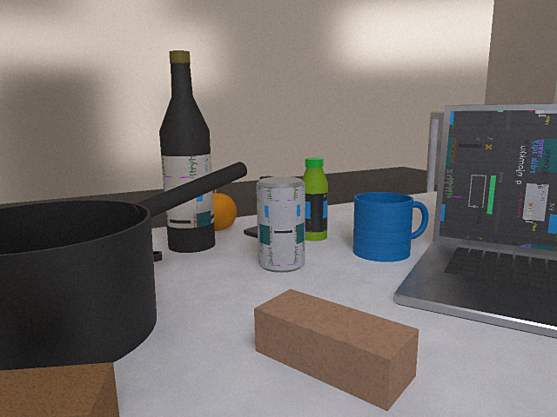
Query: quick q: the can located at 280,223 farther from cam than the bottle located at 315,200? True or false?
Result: False
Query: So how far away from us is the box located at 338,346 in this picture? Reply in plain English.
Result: It's roughly 32.8 centimeters from the lens.
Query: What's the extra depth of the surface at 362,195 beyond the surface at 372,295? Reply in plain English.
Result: By about 16.0 centimeters.
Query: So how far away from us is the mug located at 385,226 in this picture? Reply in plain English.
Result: 59.9 centimeters.
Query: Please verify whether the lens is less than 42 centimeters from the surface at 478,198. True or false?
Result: False
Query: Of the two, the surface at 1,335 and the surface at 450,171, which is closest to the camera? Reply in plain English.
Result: The surface at 1,335.
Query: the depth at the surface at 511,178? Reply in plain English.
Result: That's 60.3 centimeters.
